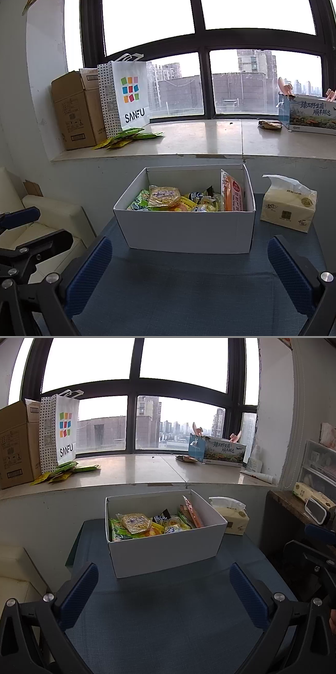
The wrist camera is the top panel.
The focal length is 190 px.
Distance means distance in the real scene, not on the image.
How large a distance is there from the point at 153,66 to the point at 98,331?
122.4cm

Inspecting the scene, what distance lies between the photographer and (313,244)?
310 millimetres

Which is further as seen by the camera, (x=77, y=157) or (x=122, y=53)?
(x=122, y=53)

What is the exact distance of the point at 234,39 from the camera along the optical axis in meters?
0.793

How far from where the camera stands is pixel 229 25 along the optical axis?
0.771 meters

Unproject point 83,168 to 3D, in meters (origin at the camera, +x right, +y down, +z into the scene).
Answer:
(-0.370, -0.004, 0.766)

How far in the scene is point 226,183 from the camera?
0.421 meters

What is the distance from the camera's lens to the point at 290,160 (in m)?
0.462

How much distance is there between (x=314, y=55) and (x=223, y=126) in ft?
2.359

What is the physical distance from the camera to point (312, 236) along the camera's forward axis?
33.1 centimetres

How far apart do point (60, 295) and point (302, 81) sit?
3.911 feet

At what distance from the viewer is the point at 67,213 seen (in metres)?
0.842

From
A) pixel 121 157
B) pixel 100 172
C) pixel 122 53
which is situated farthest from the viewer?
pixel 122 53

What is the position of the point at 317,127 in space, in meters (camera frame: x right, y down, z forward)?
(0.644, -0.195, 0.618)

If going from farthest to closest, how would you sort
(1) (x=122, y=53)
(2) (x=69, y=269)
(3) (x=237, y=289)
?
(1) (x=122, y=53) → (3) (x=237, y=289) → (2) (x=69, y=269)

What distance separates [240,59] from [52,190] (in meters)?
1.293

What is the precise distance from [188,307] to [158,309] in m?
0.054

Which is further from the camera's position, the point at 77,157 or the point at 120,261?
the point at 77,157

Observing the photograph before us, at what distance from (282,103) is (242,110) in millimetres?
266

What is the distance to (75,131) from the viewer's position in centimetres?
87.2

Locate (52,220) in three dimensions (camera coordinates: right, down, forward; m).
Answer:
(-0.685, 0.288, 0.922)

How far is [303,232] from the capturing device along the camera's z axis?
1.158 feet

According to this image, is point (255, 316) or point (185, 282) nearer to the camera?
point (255, 316)
